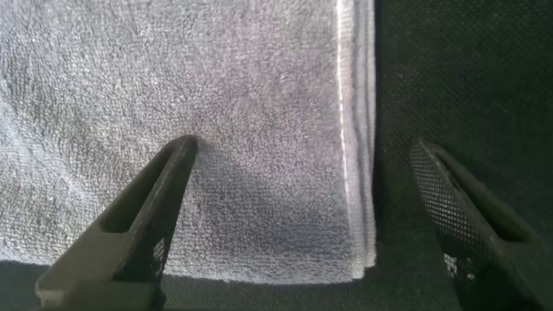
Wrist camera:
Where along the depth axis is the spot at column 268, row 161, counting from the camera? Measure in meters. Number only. 0.127
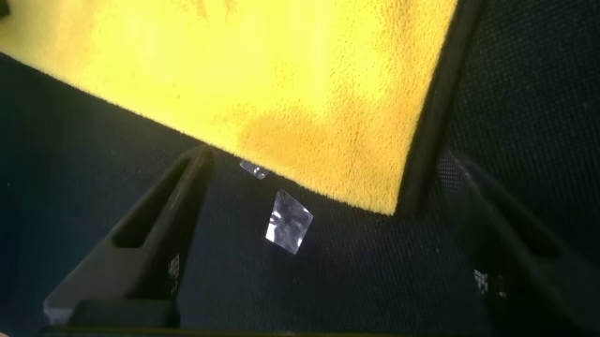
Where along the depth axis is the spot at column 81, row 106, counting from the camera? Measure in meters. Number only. 0.173
